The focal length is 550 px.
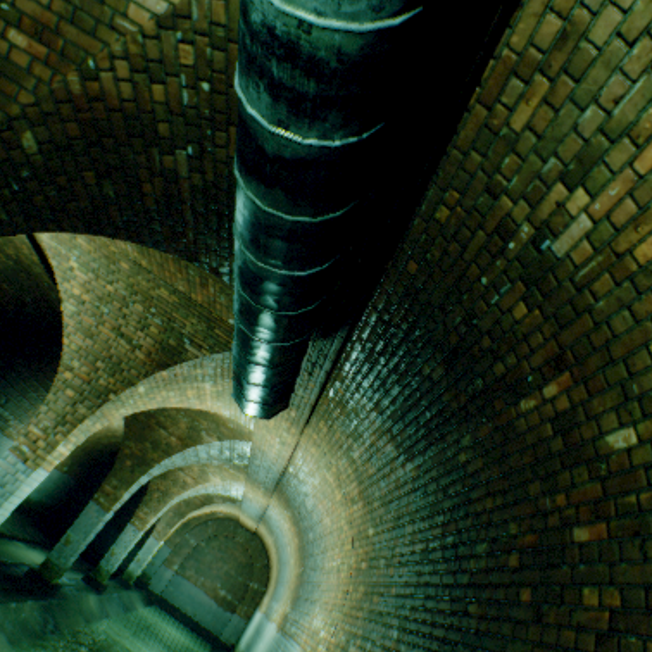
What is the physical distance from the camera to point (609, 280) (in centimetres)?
243

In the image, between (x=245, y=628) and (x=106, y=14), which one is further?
(x=245, y=628)

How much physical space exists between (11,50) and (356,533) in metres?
6.79

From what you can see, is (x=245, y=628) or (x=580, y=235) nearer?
(x=580, y=235)

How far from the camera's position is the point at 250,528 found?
24.3 metres

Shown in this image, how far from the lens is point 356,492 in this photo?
7.57m

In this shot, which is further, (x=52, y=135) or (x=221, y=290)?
(x=221, y=290)

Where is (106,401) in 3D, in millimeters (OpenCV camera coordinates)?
(-3062, 1044, 7850)

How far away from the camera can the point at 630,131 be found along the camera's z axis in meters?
2.11

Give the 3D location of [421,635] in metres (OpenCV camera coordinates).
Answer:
(0.76, 2.44, 4.37)

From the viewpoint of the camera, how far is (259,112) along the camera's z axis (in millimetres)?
2086

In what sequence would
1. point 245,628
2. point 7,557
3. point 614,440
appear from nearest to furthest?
point 614,440 < point 7,557 < point 245,628

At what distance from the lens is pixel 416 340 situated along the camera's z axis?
4.37m

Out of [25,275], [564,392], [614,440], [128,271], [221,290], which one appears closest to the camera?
[614,440]

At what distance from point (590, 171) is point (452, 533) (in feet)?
9.99

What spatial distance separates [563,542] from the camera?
2.83m

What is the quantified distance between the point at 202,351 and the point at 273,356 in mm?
3458

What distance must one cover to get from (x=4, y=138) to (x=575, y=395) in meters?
3.65

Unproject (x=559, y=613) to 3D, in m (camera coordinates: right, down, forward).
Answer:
(1.15, 1.41, 2.70)

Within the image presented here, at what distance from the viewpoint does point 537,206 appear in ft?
8.81

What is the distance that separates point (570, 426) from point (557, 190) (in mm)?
1213

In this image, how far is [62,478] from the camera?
22939mm

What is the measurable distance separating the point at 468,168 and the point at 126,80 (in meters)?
2.08
